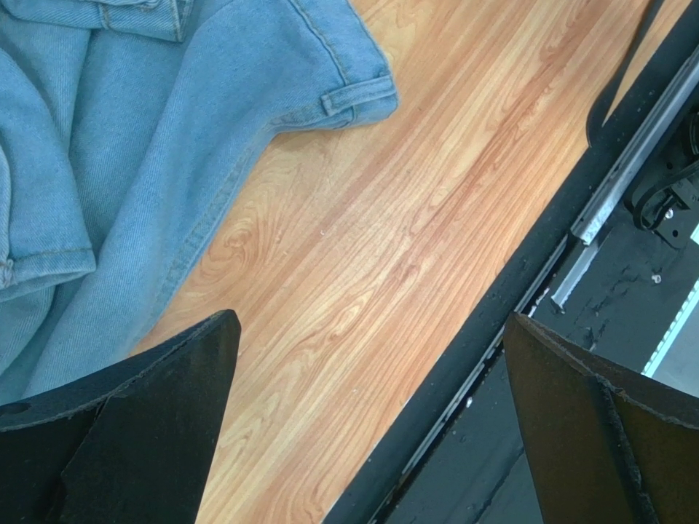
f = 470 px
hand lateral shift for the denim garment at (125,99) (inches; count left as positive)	5.8
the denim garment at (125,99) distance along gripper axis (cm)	17.0
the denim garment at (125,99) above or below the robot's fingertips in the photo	above
